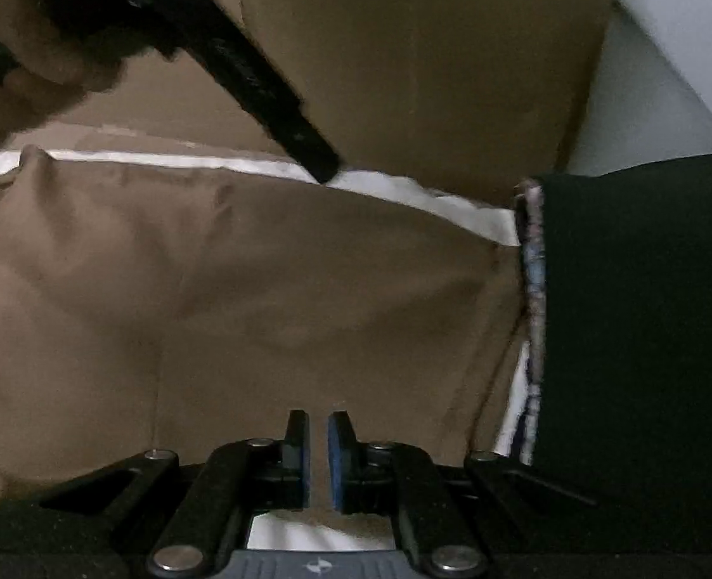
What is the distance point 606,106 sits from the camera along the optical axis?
0.876 feet

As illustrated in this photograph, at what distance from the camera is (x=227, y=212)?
0.282m

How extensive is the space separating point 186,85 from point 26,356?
0.796ft

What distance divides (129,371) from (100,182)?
0.175 meters

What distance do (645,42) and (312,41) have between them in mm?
219

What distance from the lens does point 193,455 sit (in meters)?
0.177

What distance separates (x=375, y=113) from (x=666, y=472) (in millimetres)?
267

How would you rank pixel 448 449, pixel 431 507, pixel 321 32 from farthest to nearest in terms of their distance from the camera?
pixel 321 32
pixel 448 449
pixel 431 507

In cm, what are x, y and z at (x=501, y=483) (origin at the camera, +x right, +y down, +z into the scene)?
(2.6, 3.4, 7.5)

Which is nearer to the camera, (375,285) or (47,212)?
(375,285)

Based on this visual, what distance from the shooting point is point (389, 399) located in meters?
0.194

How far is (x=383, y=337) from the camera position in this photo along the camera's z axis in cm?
21.7

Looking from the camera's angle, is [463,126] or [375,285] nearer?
[375,285]

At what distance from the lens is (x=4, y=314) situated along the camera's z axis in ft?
0.713

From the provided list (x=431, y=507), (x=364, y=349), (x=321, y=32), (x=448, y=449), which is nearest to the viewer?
(x=431, y=507)

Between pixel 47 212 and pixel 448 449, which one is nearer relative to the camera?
pixel 448 449

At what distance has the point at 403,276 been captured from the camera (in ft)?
0.800

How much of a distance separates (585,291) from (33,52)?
0.206 metres

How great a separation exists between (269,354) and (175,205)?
0.137m

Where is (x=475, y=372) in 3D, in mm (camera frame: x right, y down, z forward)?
(55, 37, 208)

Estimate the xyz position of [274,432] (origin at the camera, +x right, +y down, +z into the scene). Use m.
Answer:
(-0.033, 0.059, 0.186)

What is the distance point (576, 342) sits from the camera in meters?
0.142

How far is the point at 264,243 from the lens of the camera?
26.1 cm
